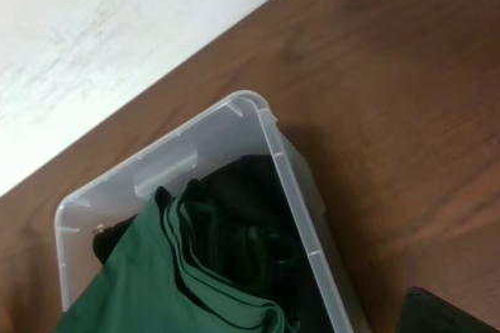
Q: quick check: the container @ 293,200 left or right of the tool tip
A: right
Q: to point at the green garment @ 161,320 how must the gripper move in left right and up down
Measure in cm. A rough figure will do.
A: 3 left / 19 down
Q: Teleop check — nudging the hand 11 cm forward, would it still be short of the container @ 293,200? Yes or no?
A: yes
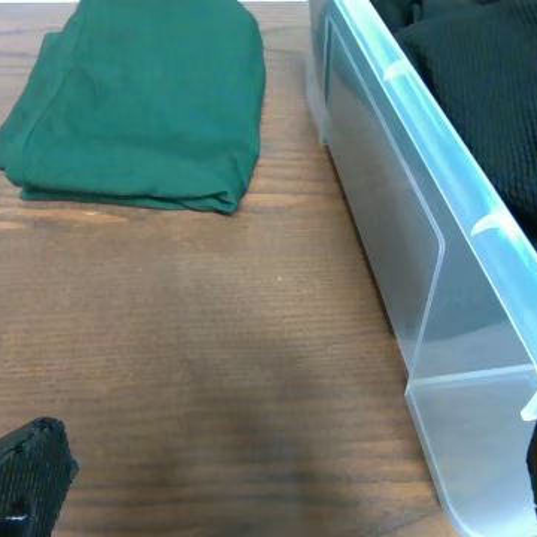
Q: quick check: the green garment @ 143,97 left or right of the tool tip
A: left
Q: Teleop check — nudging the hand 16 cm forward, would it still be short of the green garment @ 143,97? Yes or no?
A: yes
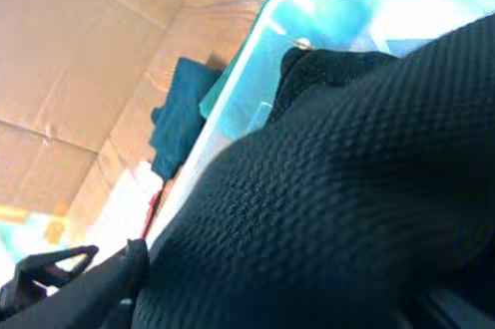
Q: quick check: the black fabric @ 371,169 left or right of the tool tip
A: right
